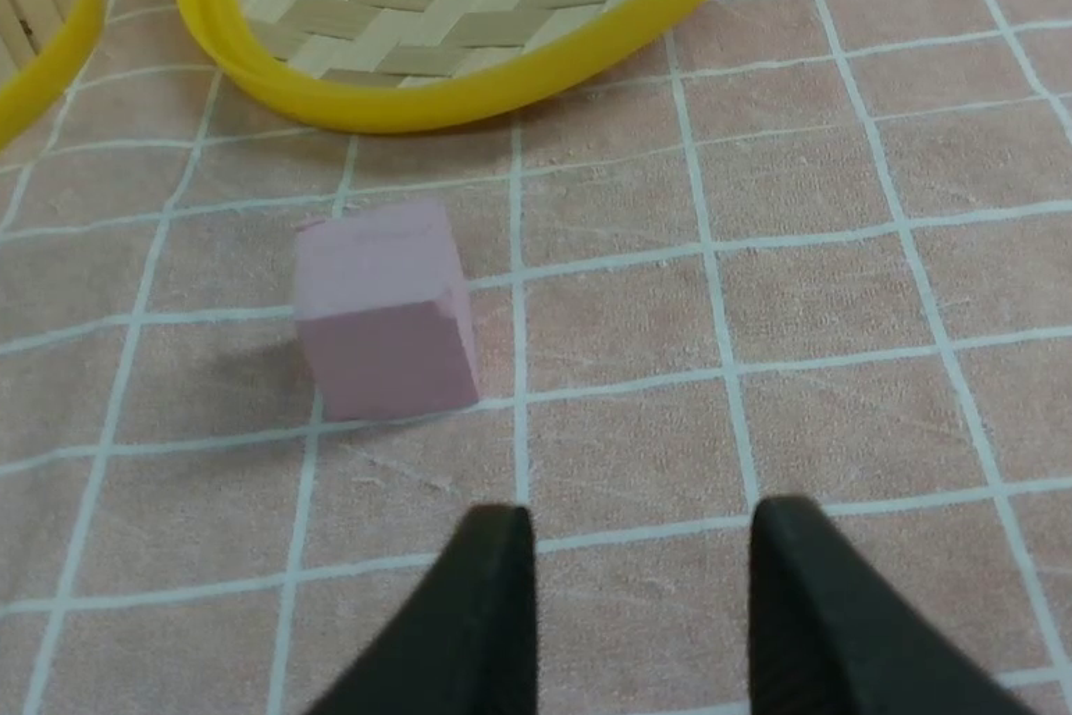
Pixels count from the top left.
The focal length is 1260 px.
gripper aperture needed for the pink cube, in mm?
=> Approximately 37 mm.
